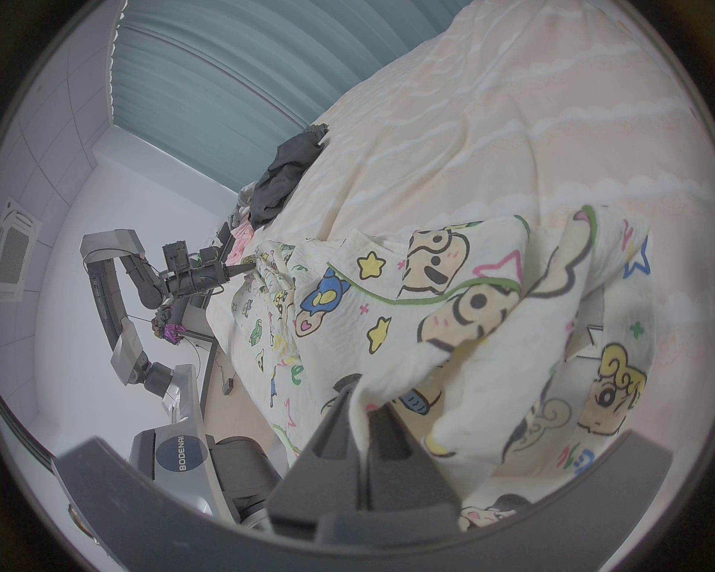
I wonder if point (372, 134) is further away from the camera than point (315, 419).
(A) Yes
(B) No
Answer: A
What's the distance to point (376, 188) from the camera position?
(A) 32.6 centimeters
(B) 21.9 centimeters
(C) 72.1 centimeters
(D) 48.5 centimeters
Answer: B
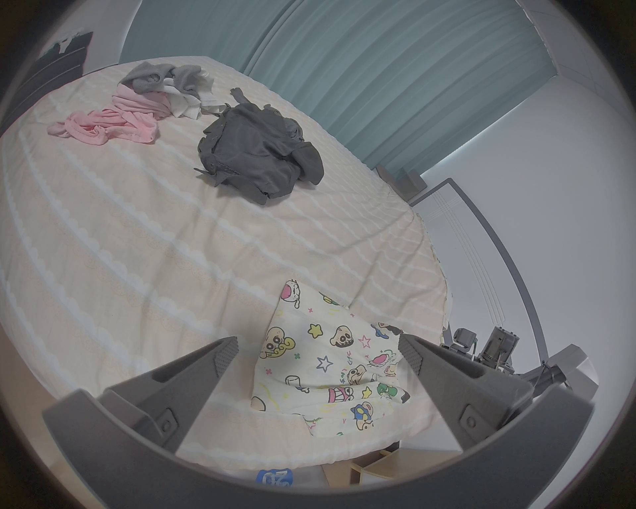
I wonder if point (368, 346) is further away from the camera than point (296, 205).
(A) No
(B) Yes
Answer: A
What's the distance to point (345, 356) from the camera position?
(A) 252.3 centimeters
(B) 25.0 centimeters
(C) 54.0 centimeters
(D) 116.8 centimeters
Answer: B
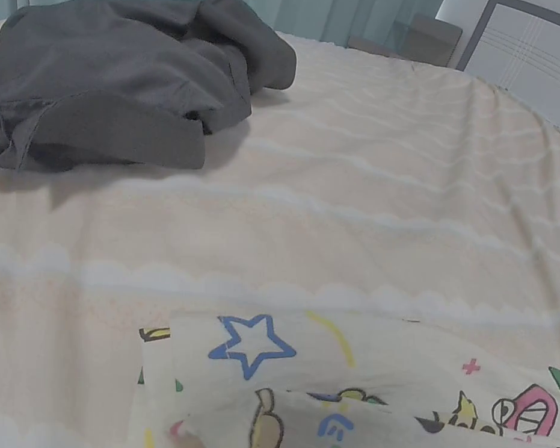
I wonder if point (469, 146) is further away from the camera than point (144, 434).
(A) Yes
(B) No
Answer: A
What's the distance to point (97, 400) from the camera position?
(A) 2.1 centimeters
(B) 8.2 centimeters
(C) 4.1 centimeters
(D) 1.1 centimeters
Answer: B
